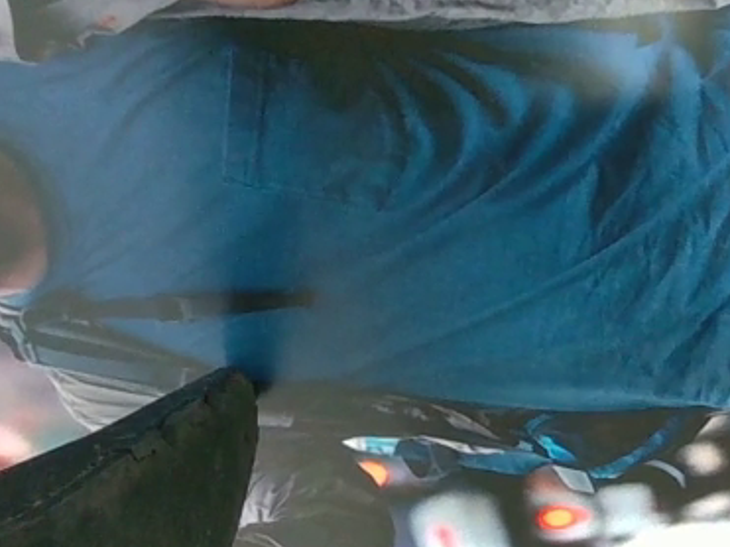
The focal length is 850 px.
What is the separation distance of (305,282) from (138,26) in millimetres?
46

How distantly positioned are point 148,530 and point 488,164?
0.223ft

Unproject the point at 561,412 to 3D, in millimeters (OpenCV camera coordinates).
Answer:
(37, 26, 154)

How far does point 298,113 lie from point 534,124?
3.4 centimetres

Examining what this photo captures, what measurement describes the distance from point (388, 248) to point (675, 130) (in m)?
0.05

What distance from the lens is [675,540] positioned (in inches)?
6.78

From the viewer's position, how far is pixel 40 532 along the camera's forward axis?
89mm

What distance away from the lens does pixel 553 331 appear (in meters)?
0.14

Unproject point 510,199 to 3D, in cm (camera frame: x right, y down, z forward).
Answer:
(2.3, -1.1, 13.0)

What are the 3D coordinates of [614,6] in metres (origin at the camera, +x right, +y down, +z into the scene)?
(0.034, -0.036, 0.111)

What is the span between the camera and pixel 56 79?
0.13 metres

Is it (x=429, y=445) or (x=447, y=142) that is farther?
(x=429, y=445)

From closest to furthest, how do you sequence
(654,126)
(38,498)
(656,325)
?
1. (38,498)
2. (654,126)
3. (656,325)

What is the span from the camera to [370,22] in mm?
116

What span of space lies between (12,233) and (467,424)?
8.1 cm

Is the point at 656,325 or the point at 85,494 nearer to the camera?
the point at 85,494

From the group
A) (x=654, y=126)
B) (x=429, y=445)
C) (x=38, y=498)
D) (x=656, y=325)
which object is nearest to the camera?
(x=38, y=498)

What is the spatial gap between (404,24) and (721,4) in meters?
0.04

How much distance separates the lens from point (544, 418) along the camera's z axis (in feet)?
0.51

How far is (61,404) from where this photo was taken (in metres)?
0.16

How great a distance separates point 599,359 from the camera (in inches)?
5.75

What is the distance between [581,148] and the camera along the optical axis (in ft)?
0.41

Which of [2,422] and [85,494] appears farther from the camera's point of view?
[2,422]
